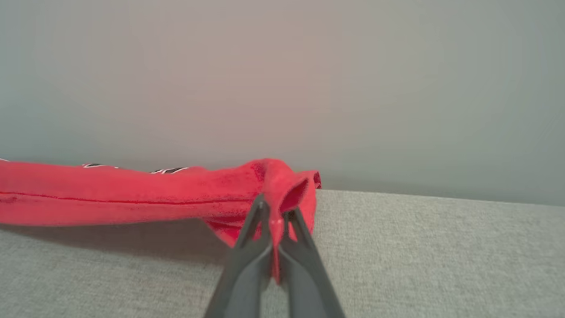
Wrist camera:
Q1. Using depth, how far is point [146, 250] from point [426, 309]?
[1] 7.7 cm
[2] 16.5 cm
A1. 2

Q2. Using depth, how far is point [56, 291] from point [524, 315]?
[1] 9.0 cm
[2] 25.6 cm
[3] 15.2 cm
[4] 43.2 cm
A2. 2

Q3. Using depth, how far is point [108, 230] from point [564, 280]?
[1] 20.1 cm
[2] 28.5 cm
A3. 2

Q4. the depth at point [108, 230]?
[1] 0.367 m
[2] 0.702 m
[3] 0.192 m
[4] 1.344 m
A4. 3

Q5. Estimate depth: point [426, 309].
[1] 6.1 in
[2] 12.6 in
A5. 1

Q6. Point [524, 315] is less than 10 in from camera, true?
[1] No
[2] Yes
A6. 2

